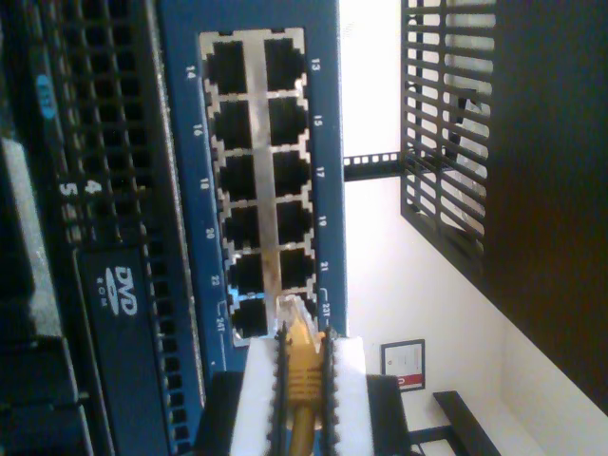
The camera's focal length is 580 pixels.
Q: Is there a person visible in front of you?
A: No, nobody is visible.
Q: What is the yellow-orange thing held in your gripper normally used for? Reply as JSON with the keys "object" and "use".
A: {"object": "network cable", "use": "connecting devices to a wired network"}
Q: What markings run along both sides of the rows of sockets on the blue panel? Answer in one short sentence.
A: Small white numbers are printed beside the sockets.
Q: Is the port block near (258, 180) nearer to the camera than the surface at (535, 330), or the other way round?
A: the port block near (258, 180)
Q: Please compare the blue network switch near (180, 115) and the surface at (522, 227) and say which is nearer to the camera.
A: the blue network switch near (180, 115)
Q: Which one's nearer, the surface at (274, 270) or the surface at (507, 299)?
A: the surface at (274, 270)
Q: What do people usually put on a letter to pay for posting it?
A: A postage stamp
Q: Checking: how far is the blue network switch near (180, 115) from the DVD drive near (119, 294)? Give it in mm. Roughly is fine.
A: 47 millimeters
